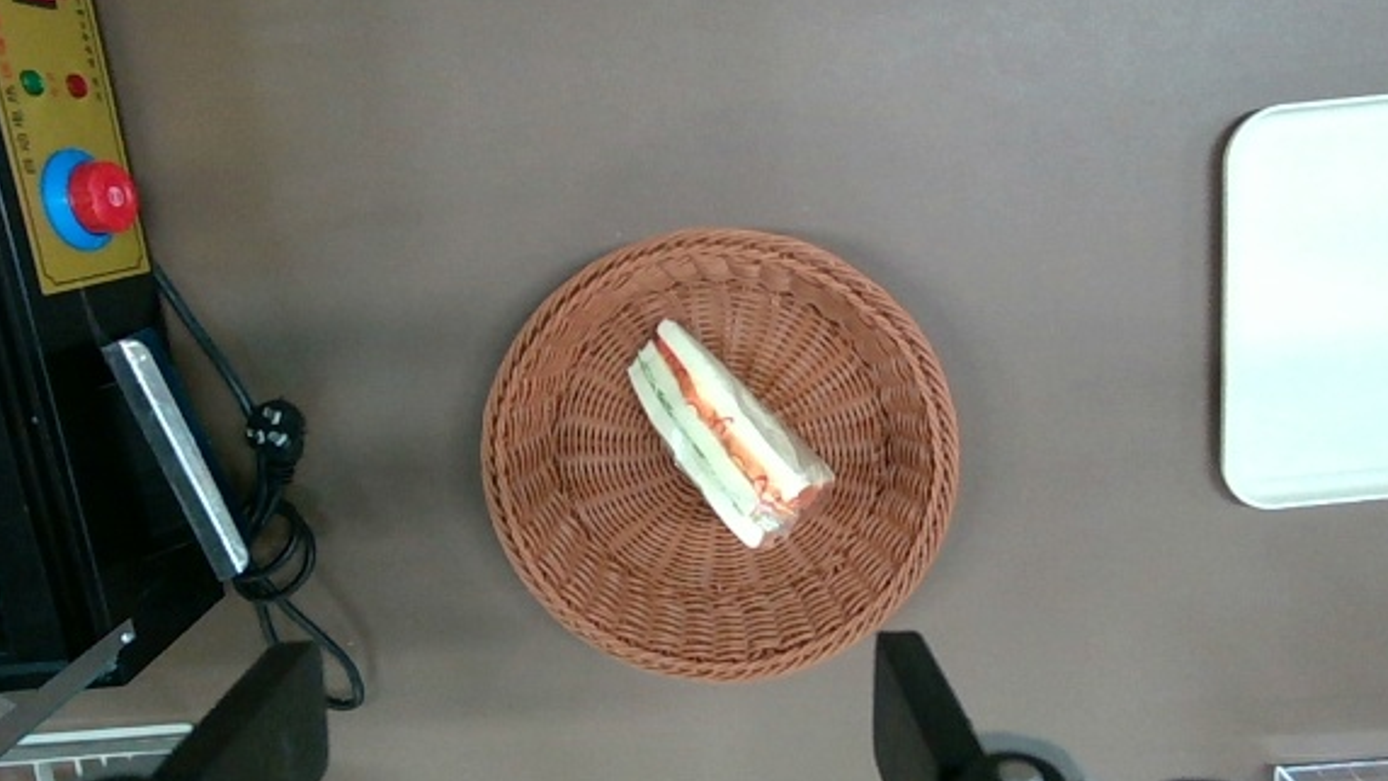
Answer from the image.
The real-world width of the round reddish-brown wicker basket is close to 292 millimeters.
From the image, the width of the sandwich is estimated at 59 millimeters.
